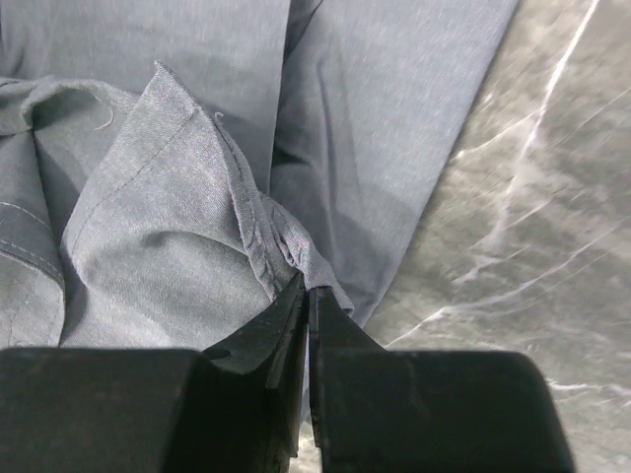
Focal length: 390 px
Operator: Tell me the distance between the grey shirt at pixel <169, 256> and pixel <613, 421>.
[A] 20 centimeters
[B] 34 centimeters
[C] 12 centimeters
Robot: A
Operator: Depth of the grey shirt at pixel <169, 256> from the viewer?
[A] 10 centimeters
[B] 15 centimeters
Robot: B
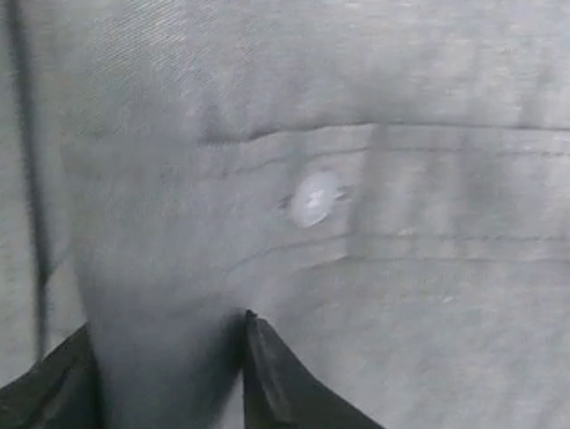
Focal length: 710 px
Operator: Tell me the distance between the grey shirt at pixel <424, 33> and pixel <491, 89>.
[A] 3 centimeters
[B] 2 centimeters
Robot: B
Operator: Depth of the grey shirt at pixel <424, 33> from the viewer?
[A] 10 centimeters
[B] 15 centimeters
[C] 7 centimeters
Robot: B
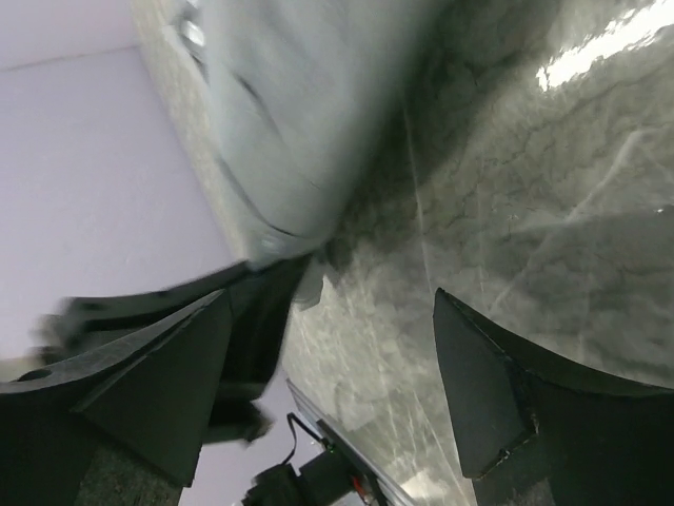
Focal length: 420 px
Operator: Tell me the distance between pixel <53, 251> and pixel <124, 58>.
[A] 55 centimeters
[B] 81 centimeters
[C] 38 centimeters
[D] 26 centimeters
Robot: C
Operator: Depth of pixel <537, 196> from the viewer?
[A] 12 centimeters
[B] 25 centimeters
Robot: A
